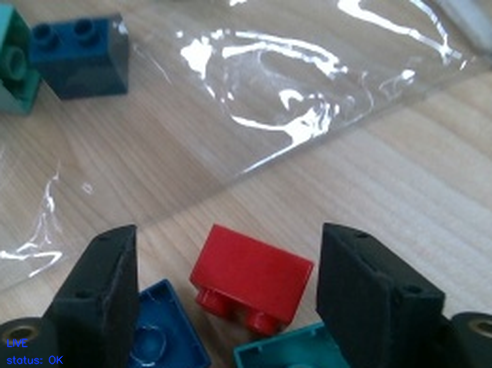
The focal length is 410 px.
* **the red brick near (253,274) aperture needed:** 3 centimeters
